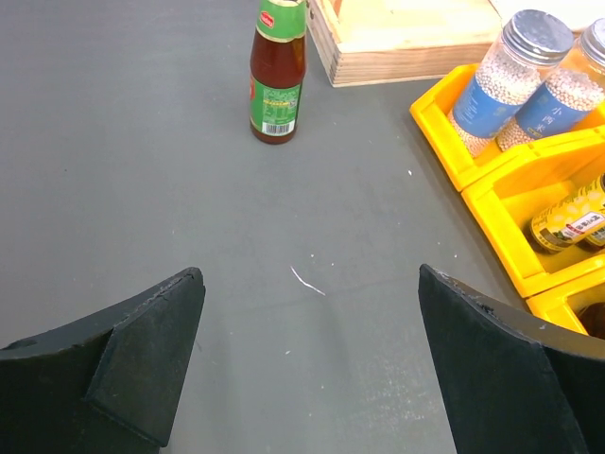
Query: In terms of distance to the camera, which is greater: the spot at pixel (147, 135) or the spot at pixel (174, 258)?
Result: the spot at pixel (147, 135)
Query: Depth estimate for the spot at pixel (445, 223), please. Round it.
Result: Looks like 16in.
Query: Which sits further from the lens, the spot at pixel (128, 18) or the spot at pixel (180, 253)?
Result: The farther one is the spot at pixel (128, 18).
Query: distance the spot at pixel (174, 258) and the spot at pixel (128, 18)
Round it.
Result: Looks like 14in.
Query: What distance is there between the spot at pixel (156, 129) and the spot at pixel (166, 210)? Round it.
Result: Around 4in.
